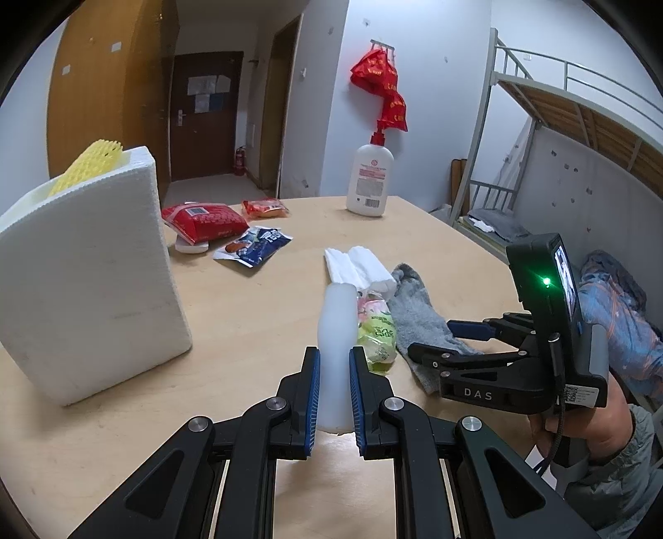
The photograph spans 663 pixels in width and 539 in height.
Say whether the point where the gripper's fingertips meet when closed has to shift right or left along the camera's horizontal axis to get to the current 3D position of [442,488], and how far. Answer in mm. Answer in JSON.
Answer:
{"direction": "right", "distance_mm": 27}

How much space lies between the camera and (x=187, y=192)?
267.8 cm

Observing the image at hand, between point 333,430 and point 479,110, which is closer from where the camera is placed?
point 333,430

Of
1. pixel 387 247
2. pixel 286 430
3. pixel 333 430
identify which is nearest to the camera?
pixel 286 430

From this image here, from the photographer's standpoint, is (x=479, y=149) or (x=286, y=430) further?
(x=479, y=149)

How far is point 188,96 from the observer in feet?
7.909

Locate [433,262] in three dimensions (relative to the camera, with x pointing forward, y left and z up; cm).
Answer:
(38.7, -16.1, 4.3)

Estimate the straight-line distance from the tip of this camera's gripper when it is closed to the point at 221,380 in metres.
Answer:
0.112

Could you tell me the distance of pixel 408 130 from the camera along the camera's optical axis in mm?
1624

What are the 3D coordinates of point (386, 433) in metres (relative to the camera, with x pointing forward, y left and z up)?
(0.071, -0.017, -0.046)

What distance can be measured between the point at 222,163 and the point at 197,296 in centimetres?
396.1

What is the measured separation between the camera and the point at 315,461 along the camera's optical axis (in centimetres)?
14.4

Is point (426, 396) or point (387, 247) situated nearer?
point (426, 396)

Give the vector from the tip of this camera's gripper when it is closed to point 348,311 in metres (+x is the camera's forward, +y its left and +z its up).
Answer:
(0.017, -0.009, 0.022)

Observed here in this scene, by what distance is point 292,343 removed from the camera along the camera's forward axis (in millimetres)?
226

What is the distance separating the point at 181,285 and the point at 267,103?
9.468 feet

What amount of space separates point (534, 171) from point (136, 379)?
2.597 meters

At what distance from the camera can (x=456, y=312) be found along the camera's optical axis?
0.292 meters

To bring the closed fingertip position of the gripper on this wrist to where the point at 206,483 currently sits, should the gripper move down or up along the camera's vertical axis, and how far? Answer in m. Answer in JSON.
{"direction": "down", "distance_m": 0.020}

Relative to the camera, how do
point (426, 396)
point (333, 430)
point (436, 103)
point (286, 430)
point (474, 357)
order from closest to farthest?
1. point (286, 430)
2. point (333, 430)
3. point (474, 357)
4. point (426, 396)
5. point (436, 103)

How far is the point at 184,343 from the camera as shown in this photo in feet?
0.618

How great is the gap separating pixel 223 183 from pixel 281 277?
11.077 feet

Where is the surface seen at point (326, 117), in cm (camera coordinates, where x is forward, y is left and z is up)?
(136.1, 4.0, 109.2)

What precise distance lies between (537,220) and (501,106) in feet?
3.568

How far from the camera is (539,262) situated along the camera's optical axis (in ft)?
0.339

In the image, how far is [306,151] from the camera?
1694 mm

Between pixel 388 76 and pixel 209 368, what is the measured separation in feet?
5.829
